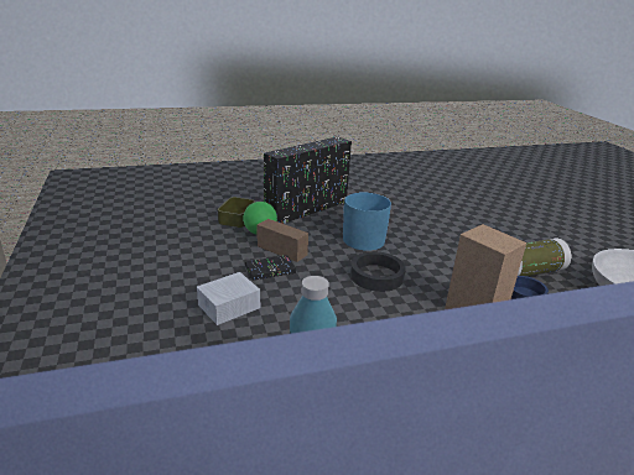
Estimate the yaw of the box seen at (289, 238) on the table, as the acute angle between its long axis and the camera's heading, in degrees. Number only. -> 58
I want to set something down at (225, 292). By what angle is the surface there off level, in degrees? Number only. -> 0
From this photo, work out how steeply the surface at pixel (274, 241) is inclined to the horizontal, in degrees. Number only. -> 90
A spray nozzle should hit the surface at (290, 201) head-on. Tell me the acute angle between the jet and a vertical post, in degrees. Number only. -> 90
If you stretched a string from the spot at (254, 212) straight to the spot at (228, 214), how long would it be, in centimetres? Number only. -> 8
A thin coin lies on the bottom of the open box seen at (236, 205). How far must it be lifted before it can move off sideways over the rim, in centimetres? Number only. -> 3
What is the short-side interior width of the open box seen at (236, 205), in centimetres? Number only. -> 5
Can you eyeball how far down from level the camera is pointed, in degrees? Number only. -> 28
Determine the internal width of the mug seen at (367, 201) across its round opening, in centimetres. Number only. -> 9
